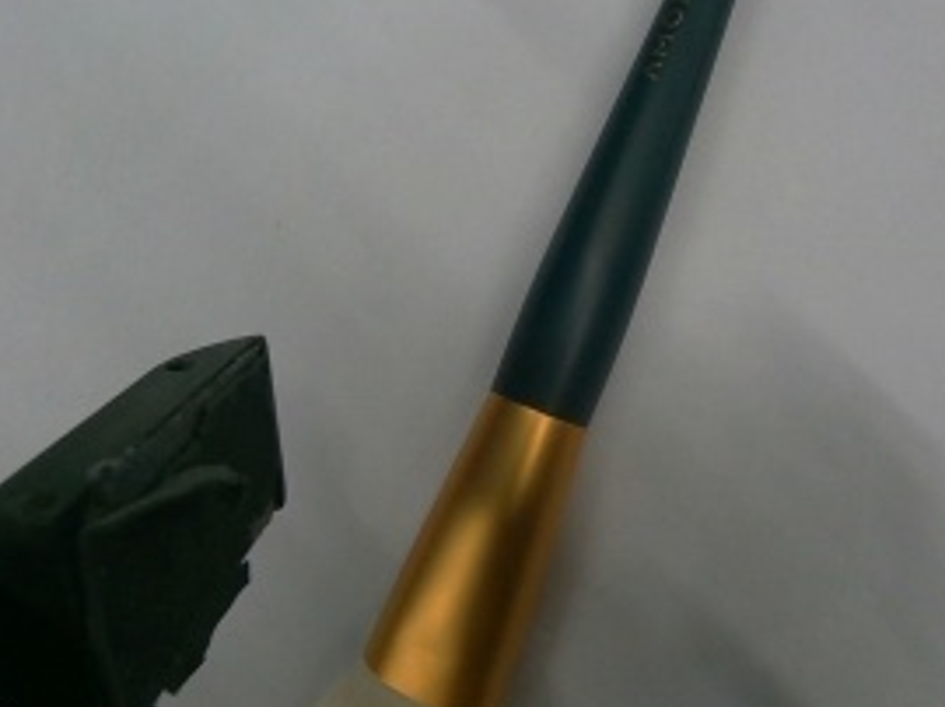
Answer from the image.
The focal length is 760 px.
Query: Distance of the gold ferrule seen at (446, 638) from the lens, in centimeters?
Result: 11.2 centimeters.
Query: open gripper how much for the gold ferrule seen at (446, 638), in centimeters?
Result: 2.0 centimeters.
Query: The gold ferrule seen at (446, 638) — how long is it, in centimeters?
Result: 4.5 centimeters.
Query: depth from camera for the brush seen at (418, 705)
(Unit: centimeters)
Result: 11.0 centimeters.
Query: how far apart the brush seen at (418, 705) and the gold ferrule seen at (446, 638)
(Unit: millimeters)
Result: 10 millimeters.
